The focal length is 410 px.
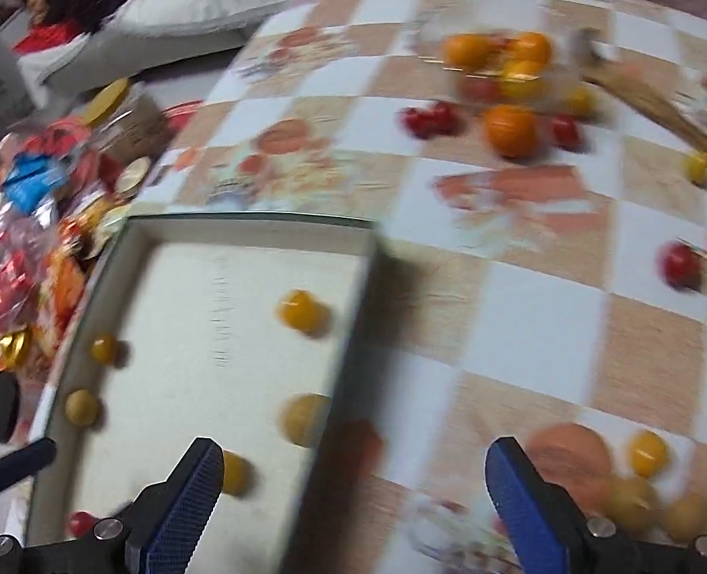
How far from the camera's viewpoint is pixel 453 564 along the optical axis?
156 mm

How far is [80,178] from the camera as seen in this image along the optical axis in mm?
678

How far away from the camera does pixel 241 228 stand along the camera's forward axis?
256 millimetres

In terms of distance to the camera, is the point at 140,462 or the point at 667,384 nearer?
the point at 667,384

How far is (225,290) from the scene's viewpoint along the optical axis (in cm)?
26.1

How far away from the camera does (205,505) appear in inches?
3.72

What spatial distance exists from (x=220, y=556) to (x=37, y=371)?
0.579 meters

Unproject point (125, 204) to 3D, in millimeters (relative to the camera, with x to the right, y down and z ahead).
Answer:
(-337, -131, 541)

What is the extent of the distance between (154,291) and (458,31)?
0.312 meters

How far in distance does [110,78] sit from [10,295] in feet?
5.951

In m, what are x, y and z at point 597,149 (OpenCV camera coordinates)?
(0.160, -0.096, 0.229)

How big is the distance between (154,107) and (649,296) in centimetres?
77.1

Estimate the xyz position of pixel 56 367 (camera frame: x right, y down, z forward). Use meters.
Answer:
(-0.275, 0.065, 0.305)

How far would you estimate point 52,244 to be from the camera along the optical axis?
0.506 meters

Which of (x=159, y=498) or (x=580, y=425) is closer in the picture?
(x=159, y=498)

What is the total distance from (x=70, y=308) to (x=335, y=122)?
16.82 inches

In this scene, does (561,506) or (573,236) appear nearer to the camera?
(561,506)

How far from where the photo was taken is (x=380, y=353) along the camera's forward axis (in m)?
0.215

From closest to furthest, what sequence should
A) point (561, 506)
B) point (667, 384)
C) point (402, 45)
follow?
point (561, 506) → point (667, 384) → point (402, 45)

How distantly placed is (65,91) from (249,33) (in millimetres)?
1677

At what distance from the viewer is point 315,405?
18.9cm

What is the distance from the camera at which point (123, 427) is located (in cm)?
24.1

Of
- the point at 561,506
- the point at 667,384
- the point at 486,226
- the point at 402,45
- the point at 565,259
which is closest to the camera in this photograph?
the point at 561,506
